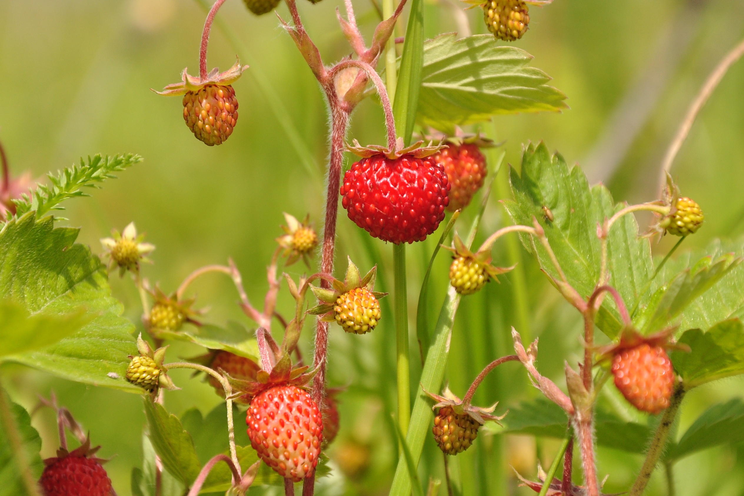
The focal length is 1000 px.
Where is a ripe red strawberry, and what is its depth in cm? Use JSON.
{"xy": [396, 196], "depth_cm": 12.9}
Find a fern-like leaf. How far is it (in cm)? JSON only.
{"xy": [73, 183], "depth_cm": 13.3}
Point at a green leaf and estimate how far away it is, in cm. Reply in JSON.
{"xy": [579, 230], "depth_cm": 14.2}
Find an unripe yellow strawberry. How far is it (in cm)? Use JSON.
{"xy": [454, 430], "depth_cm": 13.1}
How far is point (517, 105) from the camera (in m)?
0.152
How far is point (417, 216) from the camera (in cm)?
13.0
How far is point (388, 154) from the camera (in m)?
0.131
